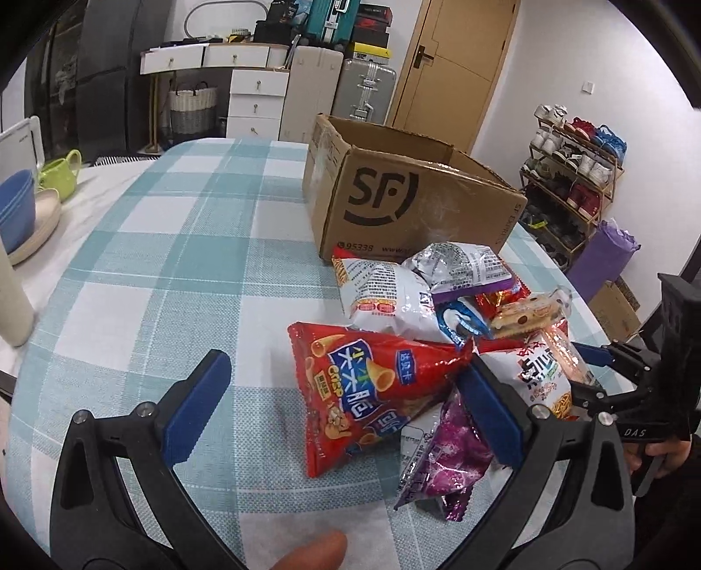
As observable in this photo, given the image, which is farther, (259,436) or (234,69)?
(234,69)

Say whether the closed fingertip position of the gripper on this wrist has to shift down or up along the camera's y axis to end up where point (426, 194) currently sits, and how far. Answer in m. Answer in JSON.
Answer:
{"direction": "up", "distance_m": 0.114}

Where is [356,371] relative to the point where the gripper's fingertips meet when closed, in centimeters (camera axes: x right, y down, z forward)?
(0.7, 1.7, 0.8)

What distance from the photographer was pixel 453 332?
0.213 meters

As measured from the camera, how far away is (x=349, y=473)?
0.466 feet

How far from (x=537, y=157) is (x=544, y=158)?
0.108m

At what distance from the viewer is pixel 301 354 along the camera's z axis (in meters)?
0.165

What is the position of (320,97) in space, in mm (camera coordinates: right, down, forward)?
(-168, -1318, 1689)

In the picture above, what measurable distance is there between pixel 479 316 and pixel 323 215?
0.617ft

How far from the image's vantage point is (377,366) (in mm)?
137

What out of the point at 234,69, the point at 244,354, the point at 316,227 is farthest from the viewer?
the point at 234,69

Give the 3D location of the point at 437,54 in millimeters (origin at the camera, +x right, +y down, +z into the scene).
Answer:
(925, -2160, 1852)

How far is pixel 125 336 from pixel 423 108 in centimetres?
291.0

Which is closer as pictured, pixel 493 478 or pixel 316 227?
pixel 493 478

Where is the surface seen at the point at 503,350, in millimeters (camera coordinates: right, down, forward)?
(129, 61, 183)

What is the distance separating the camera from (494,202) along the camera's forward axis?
265mm

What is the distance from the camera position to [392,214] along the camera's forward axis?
0.846 ft

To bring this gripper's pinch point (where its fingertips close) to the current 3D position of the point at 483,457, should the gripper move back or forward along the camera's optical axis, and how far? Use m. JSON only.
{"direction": "back", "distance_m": 0.022}

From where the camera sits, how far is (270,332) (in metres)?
0.214

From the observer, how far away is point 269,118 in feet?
5.756

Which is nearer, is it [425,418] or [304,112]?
[425,418]

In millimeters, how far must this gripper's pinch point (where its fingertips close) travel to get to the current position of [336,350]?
21

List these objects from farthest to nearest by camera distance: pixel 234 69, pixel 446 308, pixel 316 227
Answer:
1. pixel 234 69
2. pixel 316 227
3. pixel 446 308

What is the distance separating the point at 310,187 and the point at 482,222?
22.0 cm

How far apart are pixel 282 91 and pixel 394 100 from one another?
1165mm

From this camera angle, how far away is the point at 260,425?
6.10 inches

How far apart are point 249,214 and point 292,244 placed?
3.29 inches
